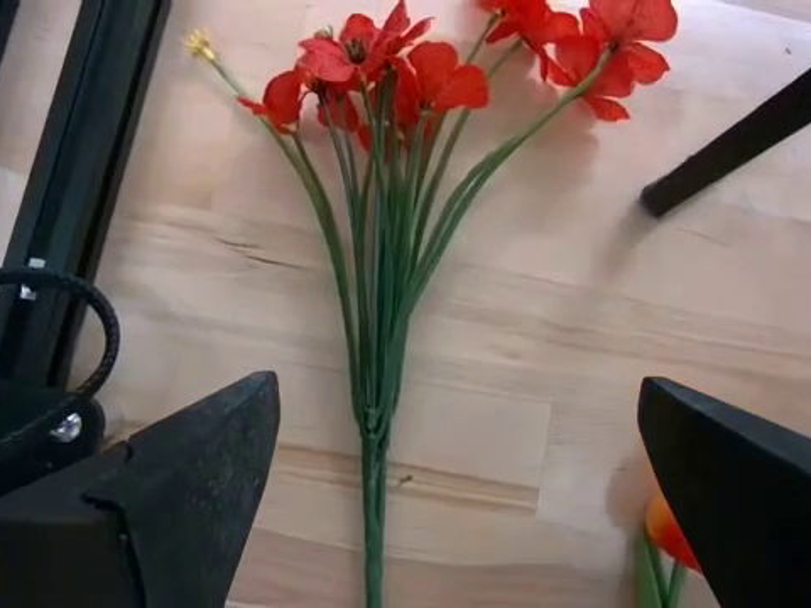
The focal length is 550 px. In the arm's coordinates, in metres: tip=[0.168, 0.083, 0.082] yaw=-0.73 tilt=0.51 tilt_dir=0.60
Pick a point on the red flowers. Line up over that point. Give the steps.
Red flowers: at (379, 102)
Going straight down, the gripper lands at: (412, 397)
Gap right in the picture: about -0.015 m
Gap up in the picture: about 0.105 m
Picture right, in the arm's axes = (cos(yaw), sin(yaw)) = (cos(-0.73), sin(-0.73)) = (0.745, -0.667)
Picture up, in the arm's axes = (-sin(yaw), cos(yaw)) = (0.667, 0.745)
Move = gap right * picture right + gap up * picture up = -0.015 * (0.745, -0.667) + 0.105 * (0.667, 0.745) = (0.059, 0.088) m
New position = tip + move = (0.168, 0.083) + (0.059, 0.088) = (0.227, 0.171) m
Distance to move = sqrt(0.059^2 + 0.088^2) = 0.106 m
Already lined up (within 0.02 m)? 0.106 >= 0.02, so no
